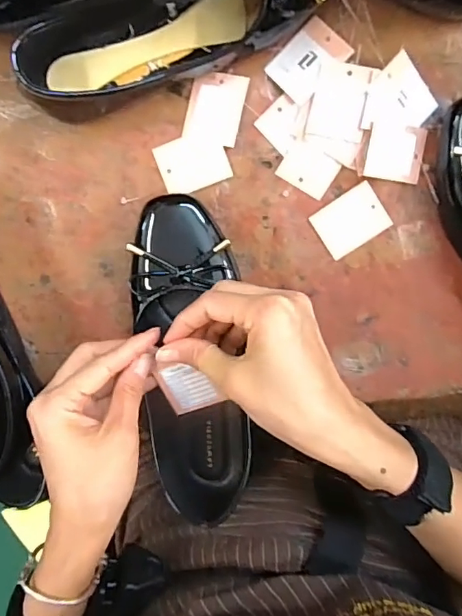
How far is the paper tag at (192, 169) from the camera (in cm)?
36.7
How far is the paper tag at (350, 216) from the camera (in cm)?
37.0
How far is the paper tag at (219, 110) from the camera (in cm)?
36.0
